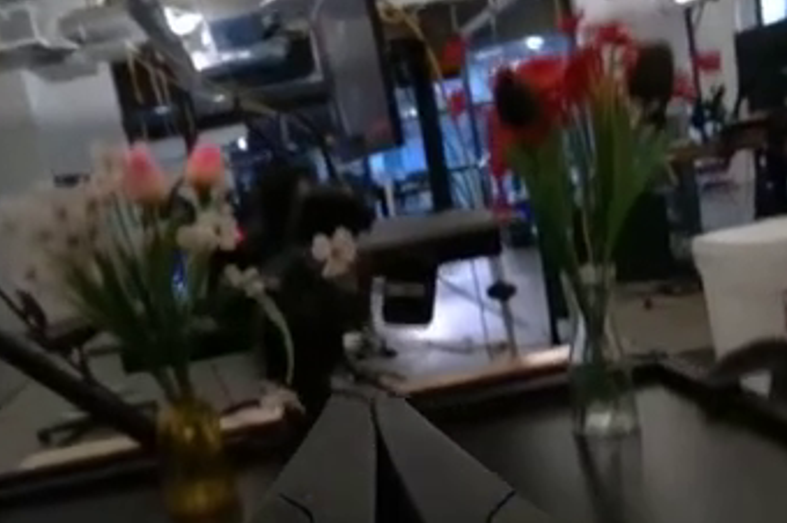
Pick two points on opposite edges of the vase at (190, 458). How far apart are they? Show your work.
Actual size ≈ 5.8 cm
Edges: (161, 463), (225, 454)
Size in pixels = √((225 − 161)² + (463 − 454)²) = 65 px
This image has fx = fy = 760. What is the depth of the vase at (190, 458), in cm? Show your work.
Depth = focal length × actual size / size in pixels = 760 × 5.8 / 65 = 67.8 cm
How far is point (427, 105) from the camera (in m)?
1.587
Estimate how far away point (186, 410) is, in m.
0.667
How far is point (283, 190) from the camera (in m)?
0.663
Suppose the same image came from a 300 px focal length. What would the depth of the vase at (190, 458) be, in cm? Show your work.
Depth = focal length × actual size / size in pixels = 300 × 5.8 / 65 = 26.8 cm
